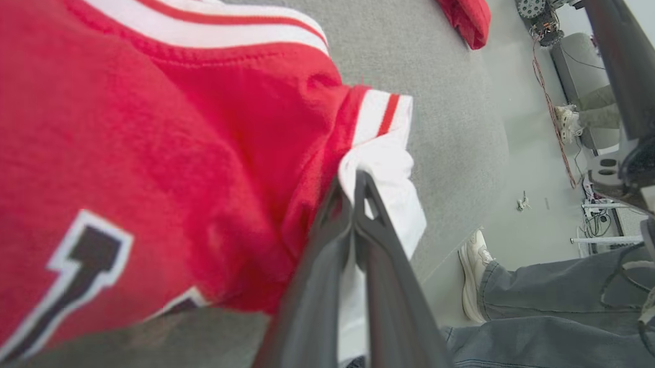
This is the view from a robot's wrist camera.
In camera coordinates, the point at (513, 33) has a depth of 2321 mm.
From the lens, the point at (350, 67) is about 175 mm away.
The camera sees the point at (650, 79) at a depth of 112 mm.
